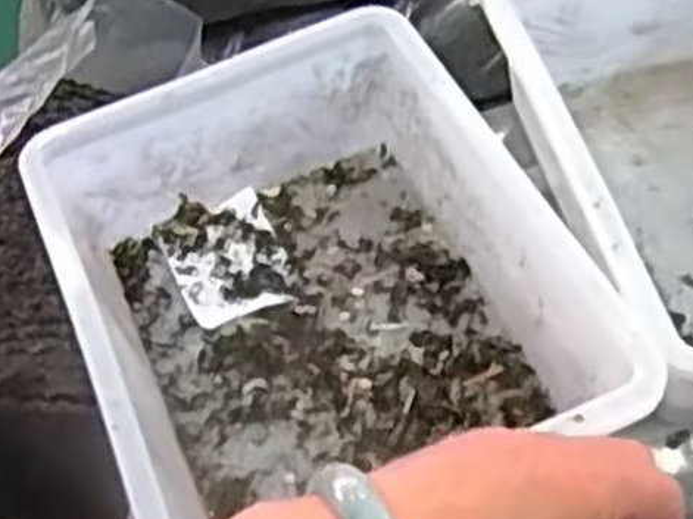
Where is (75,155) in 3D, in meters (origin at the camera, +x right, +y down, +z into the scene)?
(-0.188, -0.072, 0.764)

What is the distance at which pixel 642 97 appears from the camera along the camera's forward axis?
0.858m

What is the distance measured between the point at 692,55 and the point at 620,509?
58.4cm

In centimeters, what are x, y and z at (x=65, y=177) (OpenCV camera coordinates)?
(-19.6, -5.7, 76.8)

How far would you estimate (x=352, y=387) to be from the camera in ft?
2.320

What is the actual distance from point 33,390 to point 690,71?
554 mm

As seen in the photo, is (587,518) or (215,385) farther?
(215,385)

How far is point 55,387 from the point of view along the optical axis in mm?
750

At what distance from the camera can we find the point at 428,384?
0.689m

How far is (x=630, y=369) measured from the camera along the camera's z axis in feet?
1.898

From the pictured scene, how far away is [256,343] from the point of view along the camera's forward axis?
0.733 meters

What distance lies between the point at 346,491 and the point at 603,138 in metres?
0.529

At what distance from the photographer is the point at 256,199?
820 millimetres

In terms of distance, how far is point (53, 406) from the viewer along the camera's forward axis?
2.444ft

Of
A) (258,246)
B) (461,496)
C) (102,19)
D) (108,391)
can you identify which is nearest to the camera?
(461,496)

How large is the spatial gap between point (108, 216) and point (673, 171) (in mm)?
412

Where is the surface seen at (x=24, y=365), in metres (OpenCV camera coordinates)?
(-0.223, 0.073, 0.757)

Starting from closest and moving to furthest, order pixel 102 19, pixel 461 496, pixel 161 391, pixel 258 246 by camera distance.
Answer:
pixel 461 496, pixel 161 391, pixel 258 246, pixel 102 19

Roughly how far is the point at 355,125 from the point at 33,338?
28.0 centimetres

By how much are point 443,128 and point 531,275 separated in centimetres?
12.0

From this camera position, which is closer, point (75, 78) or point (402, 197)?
point (402, 197)

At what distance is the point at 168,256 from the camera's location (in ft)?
2.631

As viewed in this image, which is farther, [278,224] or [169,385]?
[278,224]
